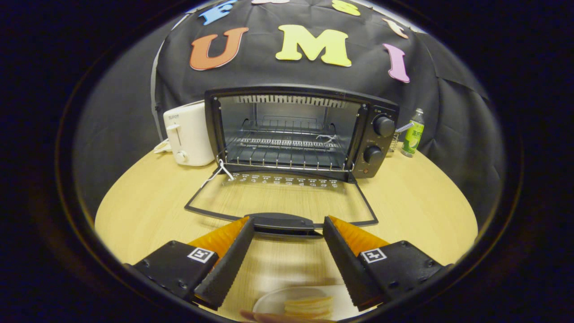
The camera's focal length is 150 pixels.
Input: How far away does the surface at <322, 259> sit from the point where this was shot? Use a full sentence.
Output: From the lens, the surface at <322, 259> is about 14.1 centimeters away.
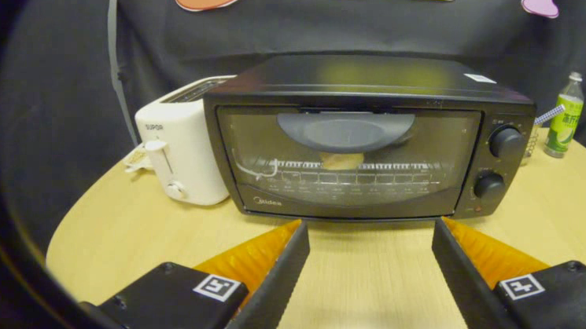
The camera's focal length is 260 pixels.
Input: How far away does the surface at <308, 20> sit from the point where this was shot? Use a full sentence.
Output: From the lens, the surface at <308, 20> is about 50.0 centimeters away.
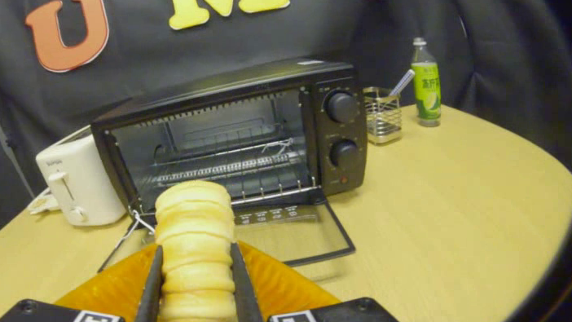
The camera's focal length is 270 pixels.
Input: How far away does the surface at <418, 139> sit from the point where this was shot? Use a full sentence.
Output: From the lens, the surface at <418, 139> is about 46.7 centimeters away.
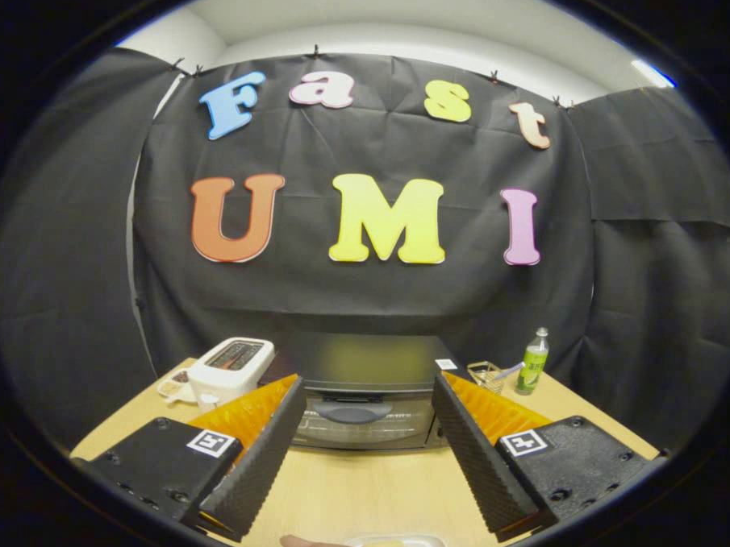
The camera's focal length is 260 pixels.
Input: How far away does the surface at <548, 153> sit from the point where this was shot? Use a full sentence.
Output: From the lens, the surface at <548, 153> is about 76.0 centimeters away.
